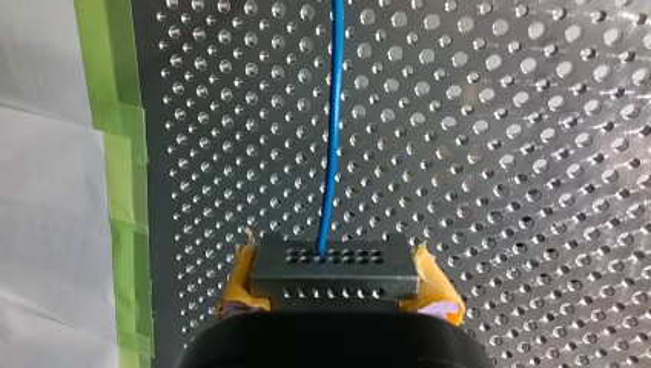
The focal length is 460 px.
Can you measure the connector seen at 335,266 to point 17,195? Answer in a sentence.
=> The real-world distance between the connector seen at 335,266 and point 17,195 is approximately 45.9 cm.
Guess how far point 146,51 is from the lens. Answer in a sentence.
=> The picture puts point 146,51 at a depth of 34.5 cm.
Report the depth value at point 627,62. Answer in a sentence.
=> Point 627,62 appears at a camera distance of 26.1 cm.
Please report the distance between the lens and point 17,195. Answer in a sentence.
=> In camera coordinates, point 17,195 has a depth of 45.8 cm.
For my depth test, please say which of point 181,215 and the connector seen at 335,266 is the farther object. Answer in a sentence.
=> Of the pair point 181,215 and the connector seen at 335,266, the one farther out is point 181,215.
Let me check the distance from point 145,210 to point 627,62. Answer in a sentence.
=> As the crow flies, point 145,210 to point 627,62 is 36.8 cm.
